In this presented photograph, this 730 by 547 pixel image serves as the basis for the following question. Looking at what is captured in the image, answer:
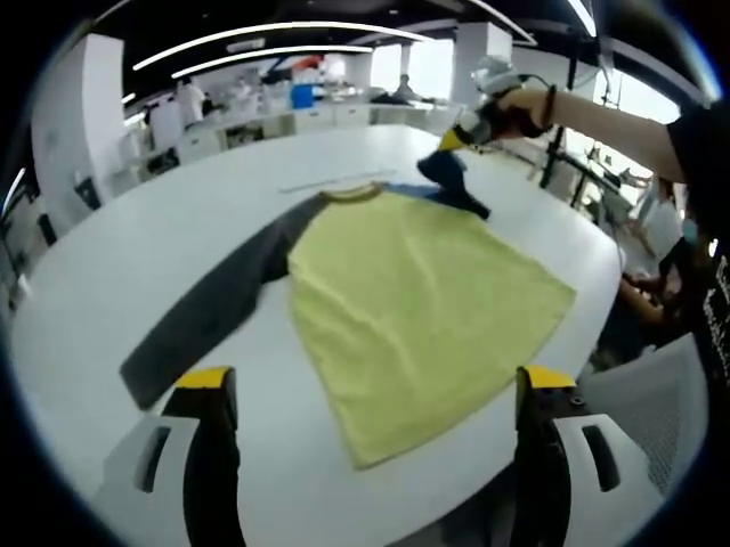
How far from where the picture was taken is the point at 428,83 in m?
3.937

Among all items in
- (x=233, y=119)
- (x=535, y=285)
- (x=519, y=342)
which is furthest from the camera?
(x=233, y=119)

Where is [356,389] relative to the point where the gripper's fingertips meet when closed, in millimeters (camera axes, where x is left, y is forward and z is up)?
(13, 72, -57)

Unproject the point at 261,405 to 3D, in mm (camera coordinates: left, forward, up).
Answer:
(101, 175, -123)

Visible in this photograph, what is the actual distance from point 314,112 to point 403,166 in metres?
1.902

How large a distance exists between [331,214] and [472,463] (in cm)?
39.5

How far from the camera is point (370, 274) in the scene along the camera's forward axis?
30.1 cm

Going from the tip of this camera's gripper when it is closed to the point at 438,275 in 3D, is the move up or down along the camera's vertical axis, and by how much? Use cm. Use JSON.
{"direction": "up", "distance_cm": 4.1}

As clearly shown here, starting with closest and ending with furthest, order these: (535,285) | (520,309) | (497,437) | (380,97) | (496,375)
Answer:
1. (497,437)
2. (496,375)
3. (520,309)
4. (535,285)
5. (380,97)

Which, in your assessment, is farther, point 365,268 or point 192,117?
point 192,117

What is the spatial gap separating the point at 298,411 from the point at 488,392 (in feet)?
0.576

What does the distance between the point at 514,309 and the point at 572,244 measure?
0.299 meters

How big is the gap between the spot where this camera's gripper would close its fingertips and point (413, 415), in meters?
0.099

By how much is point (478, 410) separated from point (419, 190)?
0.427 metres

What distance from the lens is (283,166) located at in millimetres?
596

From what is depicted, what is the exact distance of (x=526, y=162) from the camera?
3564 millimetres

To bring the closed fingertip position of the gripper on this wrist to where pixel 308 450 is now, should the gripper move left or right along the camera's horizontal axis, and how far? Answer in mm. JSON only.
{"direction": "left", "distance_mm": 51}

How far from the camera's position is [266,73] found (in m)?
3.771

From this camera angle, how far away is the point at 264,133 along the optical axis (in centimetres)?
371.0

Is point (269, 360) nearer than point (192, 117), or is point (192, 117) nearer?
point (269, 360)

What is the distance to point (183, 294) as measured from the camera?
255 mm

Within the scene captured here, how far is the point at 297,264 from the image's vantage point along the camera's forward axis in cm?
30.1

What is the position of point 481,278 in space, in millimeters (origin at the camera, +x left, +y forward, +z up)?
(-145, 304, -14)

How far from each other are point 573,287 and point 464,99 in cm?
457.8

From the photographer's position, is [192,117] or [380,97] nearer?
[380,97]

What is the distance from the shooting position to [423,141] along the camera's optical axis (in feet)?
2.828

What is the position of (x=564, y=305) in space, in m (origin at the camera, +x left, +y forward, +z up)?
(-0.276, 0.270, -0.055)
